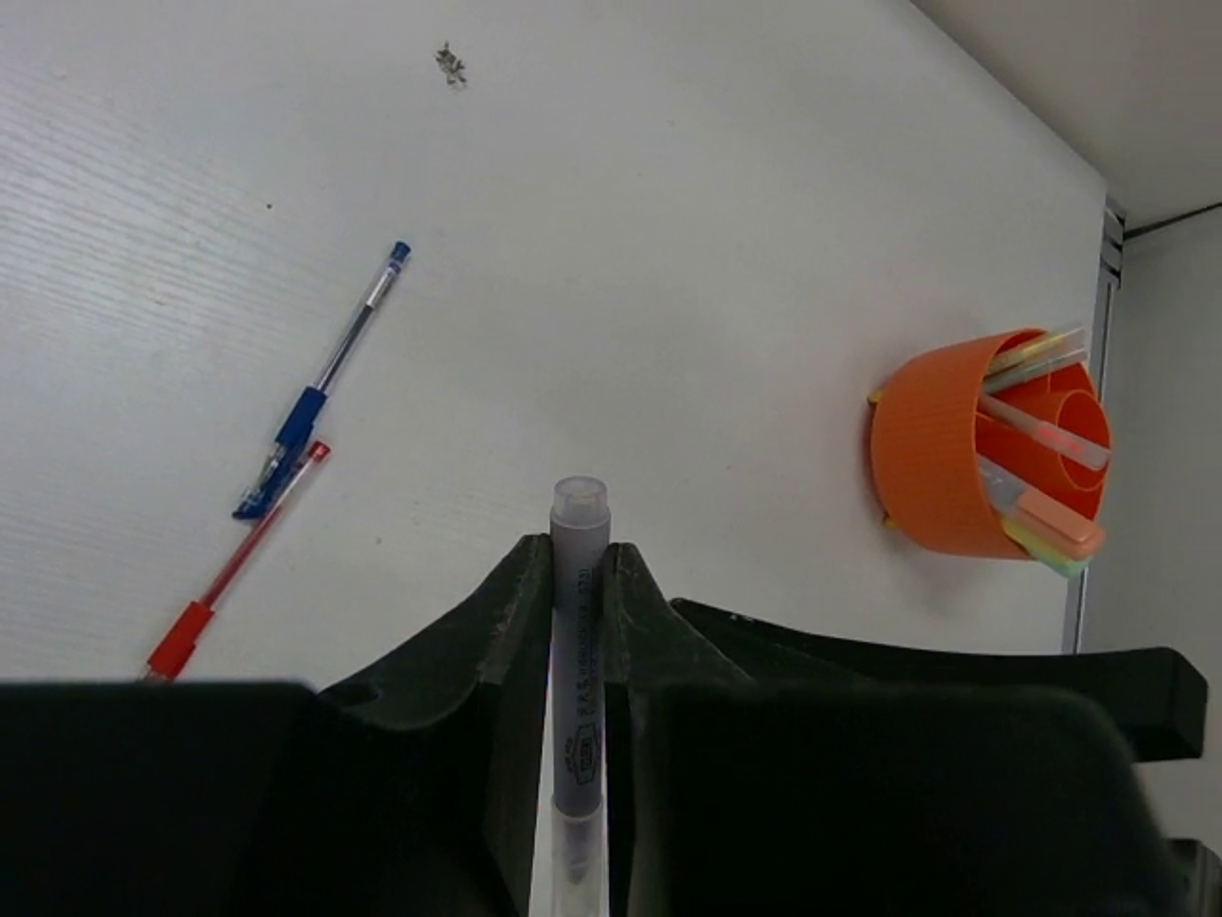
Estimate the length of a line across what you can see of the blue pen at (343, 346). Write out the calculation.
Actual span ~ 14.7 cm
Endpoints: (248, 518), (402, 241)
Span in the image = sqrt((402 - 248)**2 + (518 - 241)**2) = 317 px
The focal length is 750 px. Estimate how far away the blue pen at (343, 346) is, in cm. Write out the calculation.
Distance from the camera = focal length * actual span / span in the image = 750 * 14.7 / 317 = 34.8 cm
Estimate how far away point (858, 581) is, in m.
0.508
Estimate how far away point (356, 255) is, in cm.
35.0
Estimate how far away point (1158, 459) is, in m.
0.721
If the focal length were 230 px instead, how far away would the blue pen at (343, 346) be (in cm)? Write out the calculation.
Distance from the camera = focal length * actual span / span in the image = 230 * 14.7 / 317 = 10.7 cm
